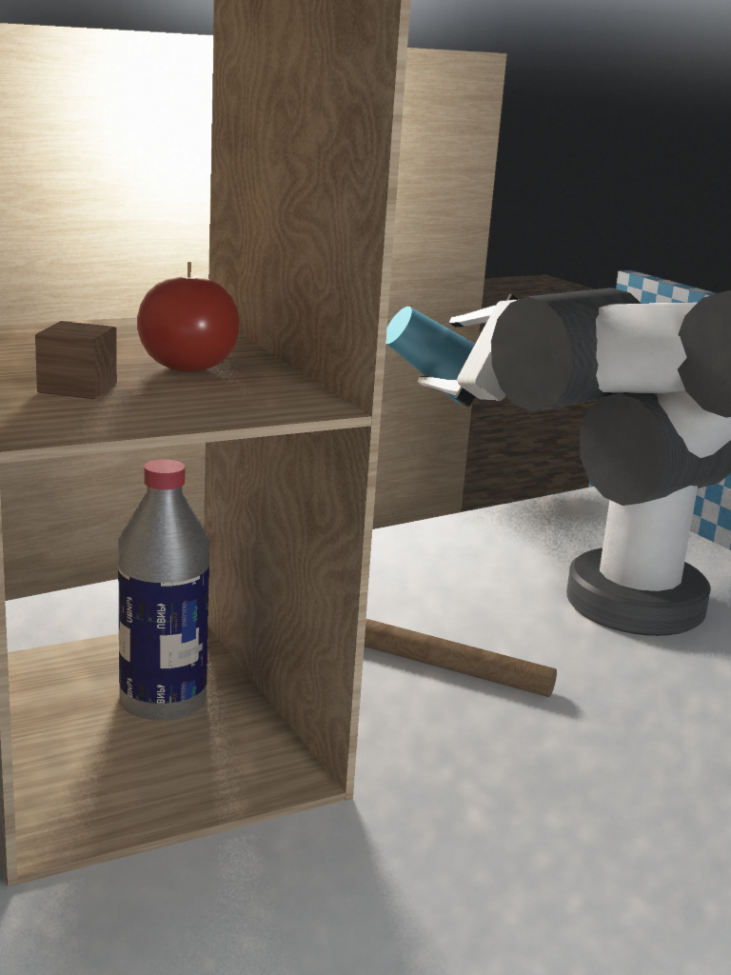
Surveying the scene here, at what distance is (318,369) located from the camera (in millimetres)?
829

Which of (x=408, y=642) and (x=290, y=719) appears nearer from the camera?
(x=290, y=719)

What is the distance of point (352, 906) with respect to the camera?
765 mm

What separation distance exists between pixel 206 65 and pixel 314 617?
2.466 feet

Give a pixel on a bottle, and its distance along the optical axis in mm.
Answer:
(163,601), 904 mm

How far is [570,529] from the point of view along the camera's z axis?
1380mm

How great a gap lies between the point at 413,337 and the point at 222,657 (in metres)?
0.470

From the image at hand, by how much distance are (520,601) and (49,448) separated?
0.630m

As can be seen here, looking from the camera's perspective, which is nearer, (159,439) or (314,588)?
(159,439)

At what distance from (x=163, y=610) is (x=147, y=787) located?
130 millimetres

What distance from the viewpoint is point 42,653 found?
1.026 metres

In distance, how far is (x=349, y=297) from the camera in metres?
0.776

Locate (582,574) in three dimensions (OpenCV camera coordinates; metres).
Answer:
(0.211, 0.085, 1.180)

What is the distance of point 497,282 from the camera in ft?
22.185

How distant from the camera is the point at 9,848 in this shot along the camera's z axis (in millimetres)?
752

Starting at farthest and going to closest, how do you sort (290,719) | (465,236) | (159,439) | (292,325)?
(465,236) → (290,719) → (292,325) → (159,439)

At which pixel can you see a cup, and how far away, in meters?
(428, 345), 1.350 meters

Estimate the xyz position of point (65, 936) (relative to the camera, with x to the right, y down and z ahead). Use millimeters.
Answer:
(-179, 268, 724)

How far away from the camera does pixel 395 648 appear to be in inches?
41.80
